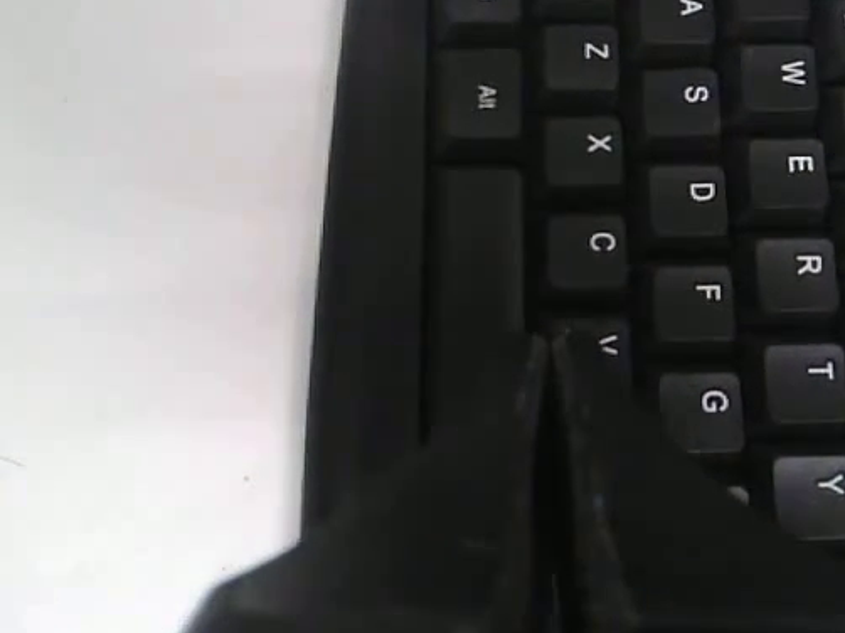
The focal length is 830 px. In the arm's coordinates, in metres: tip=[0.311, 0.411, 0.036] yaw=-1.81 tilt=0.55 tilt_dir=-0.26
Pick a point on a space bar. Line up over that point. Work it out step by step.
Space bar: at (480, 288)
Where the gripper would land: (541, 425)
Offset right in the image ≈ -0.012 m
Offset up in the image ≈ 0.023 m
Image right, in the arm's axes = (cos(yaw), sin(yaw)) = (cos(-1.81), sin(-1.81)) = (-0.237, -0.972)
Image up, in the arm's axes = (-sin(yaw), cos(yaw)) = (0.972, -0.237)
Move = offset right * image right + offset up * image up = -0.012 * (-0.237, -0.972) + 0.023 * (0.972, -0.237) = (0.025, 0.006) m
Goal = tip + move = (0.311, 0.411) + (0.025, 0.006) = (0.336, 0.417) m
Distance to move = sqrt(0.025^2 + 0.006^2) = 0.026 m
Lined up before the move (within 0.02 m)? 0.026 >= 0.02, so no
